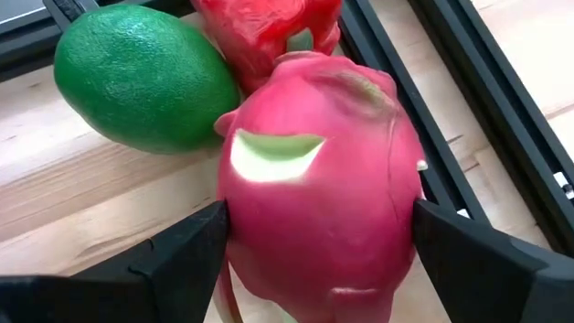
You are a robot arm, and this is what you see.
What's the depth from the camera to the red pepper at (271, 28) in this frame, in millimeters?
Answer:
approximately 126 mm
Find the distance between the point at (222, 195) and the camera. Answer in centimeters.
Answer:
approximately 10.6 cm
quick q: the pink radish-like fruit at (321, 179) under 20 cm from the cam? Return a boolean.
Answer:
true
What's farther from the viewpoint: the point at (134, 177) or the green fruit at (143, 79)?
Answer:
the point at (134, 177)
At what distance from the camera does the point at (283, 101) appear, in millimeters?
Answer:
approximately 104 mm
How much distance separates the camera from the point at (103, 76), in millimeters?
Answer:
approximately 124 mm
